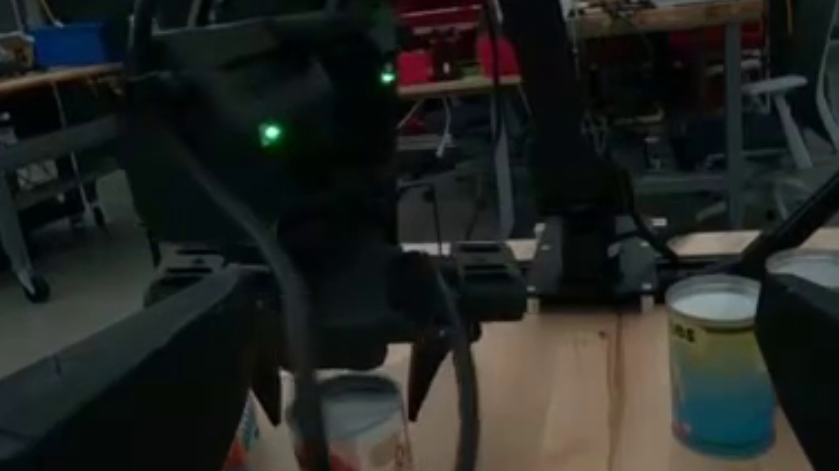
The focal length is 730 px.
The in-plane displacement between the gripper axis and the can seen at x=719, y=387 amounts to 15 centimetres to the right and 22 centimetres down.
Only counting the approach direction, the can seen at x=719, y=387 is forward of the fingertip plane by 28 centimetres.
